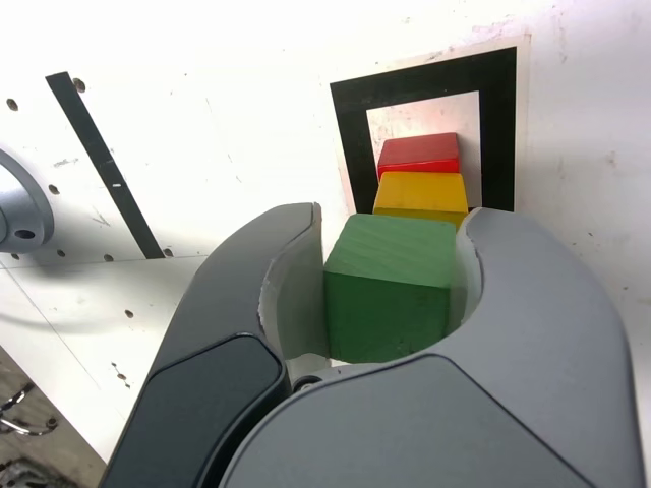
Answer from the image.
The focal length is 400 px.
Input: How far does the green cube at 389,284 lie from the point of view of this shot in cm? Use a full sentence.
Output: The z-distance from the camera to the green cube at 389,284 is 11.3 cm.
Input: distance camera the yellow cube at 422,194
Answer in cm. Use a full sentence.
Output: The depth of the yellow cube at 422,194 is 18.0 cm.
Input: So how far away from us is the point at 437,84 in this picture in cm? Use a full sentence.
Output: Measured from the camera, the point at 437,84 is 21.3 cm away.
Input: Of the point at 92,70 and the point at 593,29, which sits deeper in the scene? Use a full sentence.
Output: Of the point at 92,70 and the point at 593,29, the camera is farther from the point at 92,70.
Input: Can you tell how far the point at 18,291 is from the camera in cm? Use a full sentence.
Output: Relative to the camera, the point at 18,291 sits at a depth of 40.7 cm.
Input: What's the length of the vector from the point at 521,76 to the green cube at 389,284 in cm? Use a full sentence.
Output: The segment joining the point at 521,76 and the green cube at 389,284 has a length of 15.6 cm.
